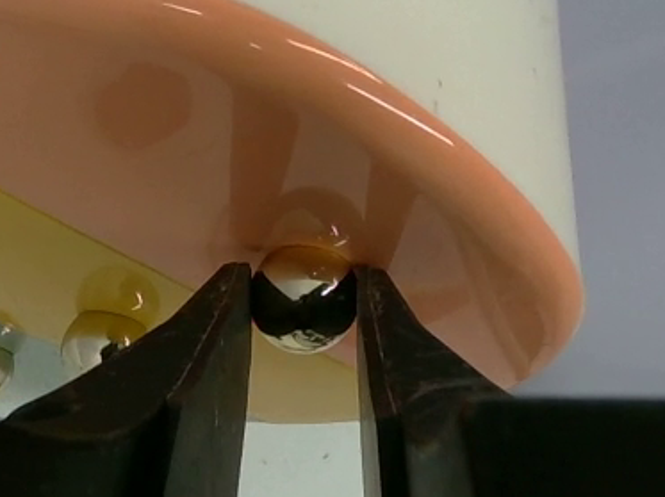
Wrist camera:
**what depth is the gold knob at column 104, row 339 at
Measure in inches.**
7.5 inches

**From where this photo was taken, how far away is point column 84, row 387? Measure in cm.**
8.3 centimeters

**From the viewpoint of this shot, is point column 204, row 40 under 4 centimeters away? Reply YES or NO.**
NO

